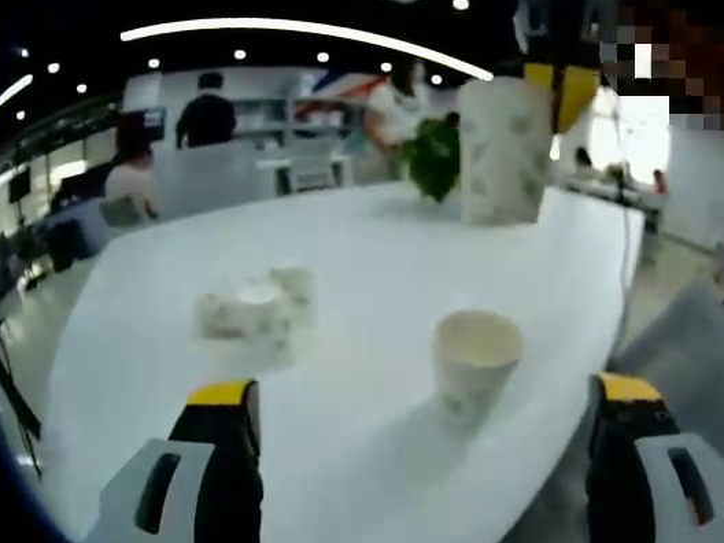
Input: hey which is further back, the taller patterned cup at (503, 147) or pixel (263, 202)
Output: pixel (263, 202)
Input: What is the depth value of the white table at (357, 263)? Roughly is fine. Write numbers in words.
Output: five hundred sixty-four millimetres
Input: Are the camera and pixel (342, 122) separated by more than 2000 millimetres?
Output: yes
